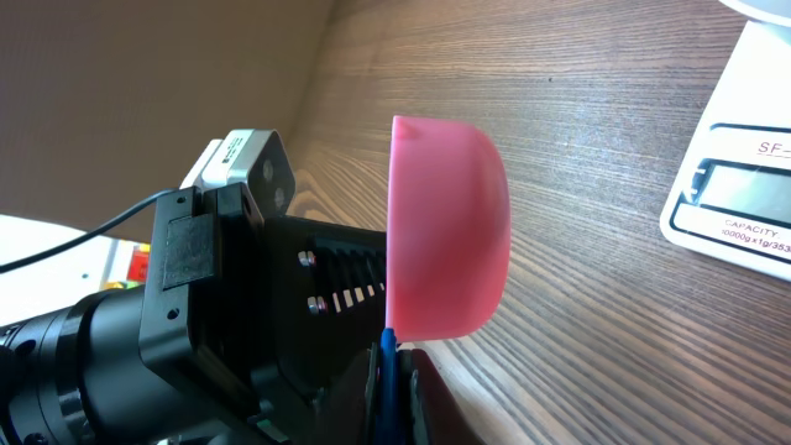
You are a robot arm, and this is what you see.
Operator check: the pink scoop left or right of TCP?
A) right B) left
A)
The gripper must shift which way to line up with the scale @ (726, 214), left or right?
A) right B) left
A)
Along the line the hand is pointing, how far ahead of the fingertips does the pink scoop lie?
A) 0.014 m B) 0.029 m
B)
